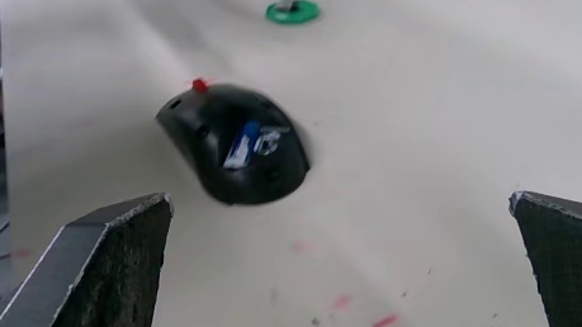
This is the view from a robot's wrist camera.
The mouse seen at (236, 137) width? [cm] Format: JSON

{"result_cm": 5.9}

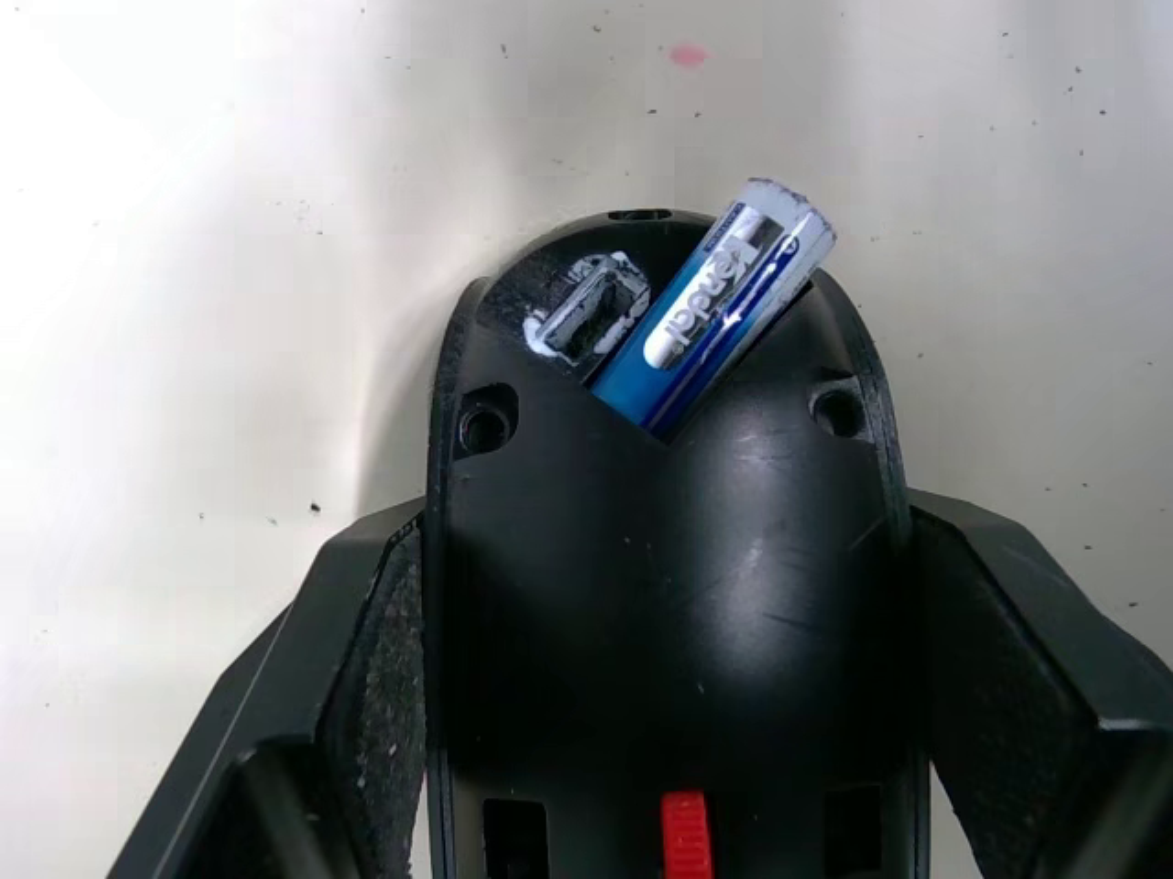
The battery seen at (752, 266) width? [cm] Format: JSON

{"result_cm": 1.3}

